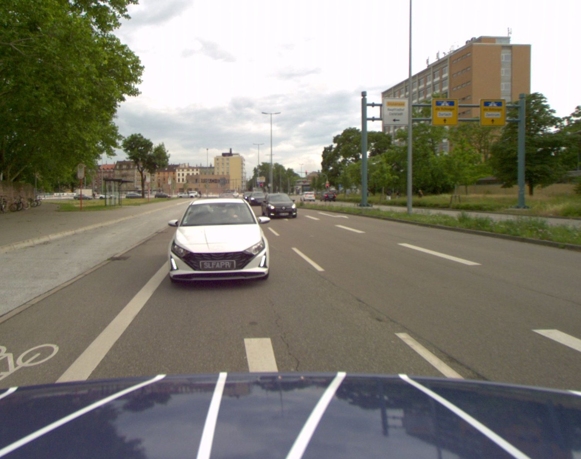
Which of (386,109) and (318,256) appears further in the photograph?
(386,109)

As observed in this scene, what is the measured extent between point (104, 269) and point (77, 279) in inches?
41.4

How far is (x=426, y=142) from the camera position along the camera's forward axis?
56.2 meters

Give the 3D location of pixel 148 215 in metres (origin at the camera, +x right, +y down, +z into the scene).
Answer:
(-10.40, -0.98, 23.90)

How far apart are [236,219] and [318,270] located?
6.69ft

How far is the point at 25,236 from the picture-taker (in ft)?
35.5

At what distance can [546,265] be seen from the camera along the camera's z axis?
8329mm

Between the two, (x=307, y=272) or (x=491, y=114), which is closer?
(x=307, y=272)

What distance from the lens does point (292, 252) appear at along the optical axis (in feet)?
32.9

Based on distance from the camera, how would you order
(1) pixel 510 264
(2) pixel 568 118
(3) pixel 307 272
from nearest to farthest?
(3) pixel 307 272, (1) pixel 510 264, (2) pixel 568 118

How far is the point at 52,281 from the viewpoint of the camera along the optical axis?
254 inches

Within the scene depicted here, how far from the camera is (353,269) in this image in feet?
25.8

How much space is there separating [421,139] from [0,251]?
2331 inches

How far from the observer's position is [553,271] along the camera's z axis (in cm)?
792

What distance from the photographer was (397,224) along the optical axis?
17.3m

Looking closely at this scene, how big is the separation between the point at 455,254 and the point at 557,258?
1932mm

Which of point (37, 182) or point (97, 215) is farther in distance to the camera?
point (37, 182)

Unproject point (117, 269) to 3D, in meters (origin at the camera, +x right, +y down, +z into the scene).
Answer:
(-4.10, 0.96, 7.72)

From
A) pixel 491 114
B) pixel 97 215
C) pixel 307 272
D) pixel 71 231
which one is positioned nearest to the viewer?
pixel 307 272

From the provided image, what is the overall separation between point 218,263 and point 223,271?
14 cm

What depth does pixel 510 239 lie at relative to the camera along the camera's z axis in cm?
1134

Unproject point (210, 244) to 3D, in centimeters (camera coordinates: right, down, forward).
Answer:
(-137, 25, 571)

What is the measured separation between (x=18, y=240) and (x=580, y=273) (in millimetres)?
14058
